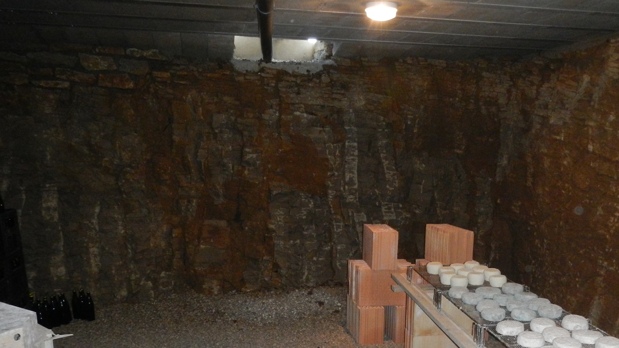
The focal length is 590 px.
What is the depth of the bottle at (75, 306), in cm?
542.5
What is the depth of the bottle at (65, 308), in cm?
529.3
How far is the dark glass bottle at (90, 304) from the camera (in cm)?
539.5
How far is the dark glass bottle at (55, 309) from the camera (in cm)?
521.1
